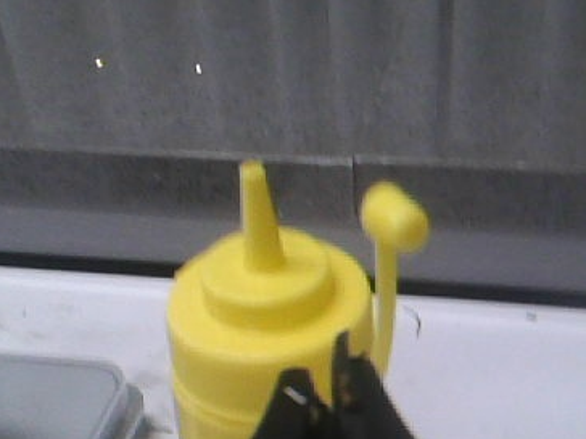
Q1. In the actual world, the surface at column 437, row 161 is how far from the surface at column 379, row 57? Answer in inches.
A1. The distance is about 8.2 in.

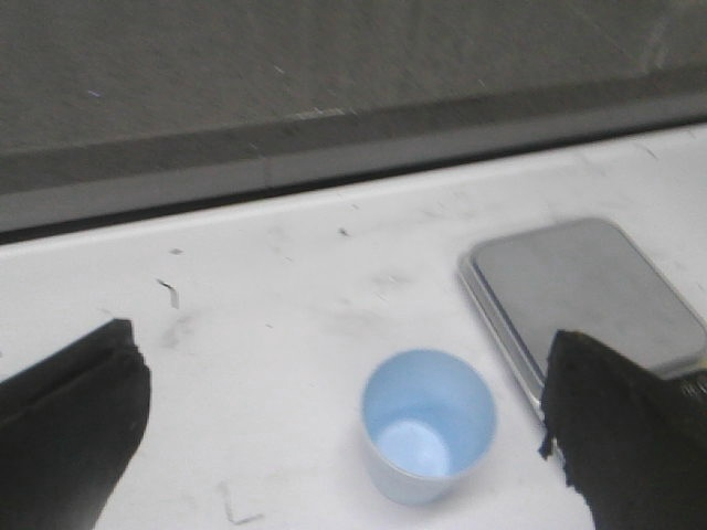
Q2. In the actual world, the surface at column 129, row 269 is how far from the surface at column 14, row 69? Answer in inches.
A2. The distance is about 8.4 in.

